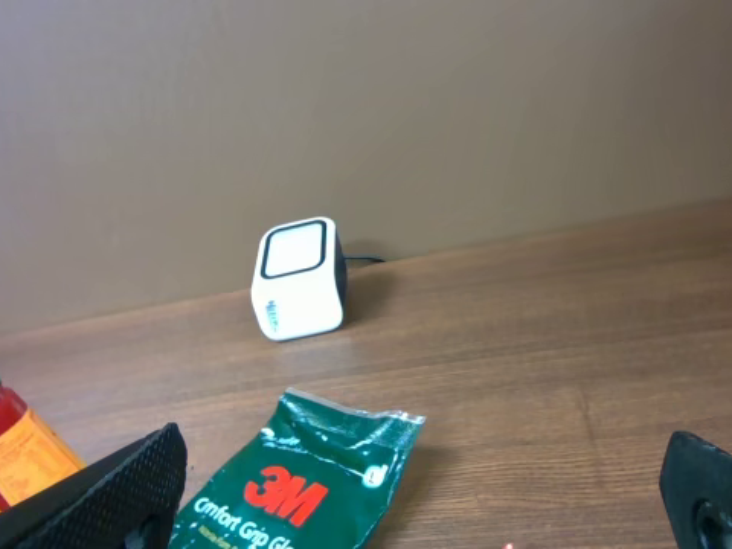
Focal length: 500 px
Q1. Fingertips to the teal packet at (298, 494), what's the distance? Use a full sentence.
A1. From the end effector fingertips to the teal packet at (298, 494) it is 0.255 metres.

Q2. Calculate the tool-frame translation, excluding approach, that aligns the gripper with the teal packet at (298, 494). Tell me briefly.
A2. It's 0.081 metres to the left and 0.187 metres down.

